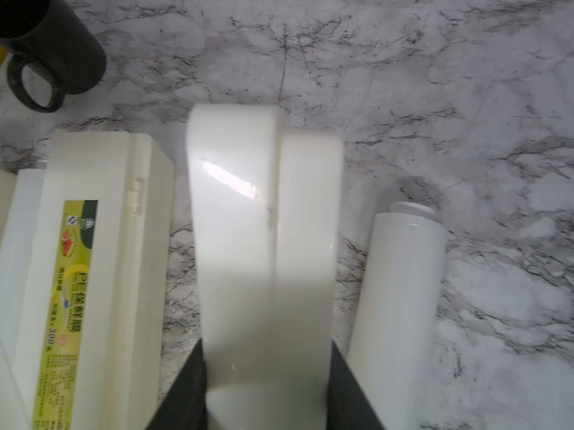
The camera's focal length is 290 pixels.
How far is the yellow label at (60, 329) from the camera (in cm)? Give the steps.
Actual size ≈ 2.9 cm
Endpoints: (46, 327), (81, 332)
Apparent size = √((81 − 46)² + (332 − 327)²) = 35 px
Depth = focal length × actual size / apparent size = 290 × 2.9 / 35 = 24.0 cm
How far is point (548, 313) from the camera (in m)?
0.298
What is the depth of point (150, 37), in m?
0.407
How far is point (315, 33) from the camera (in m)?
0.394
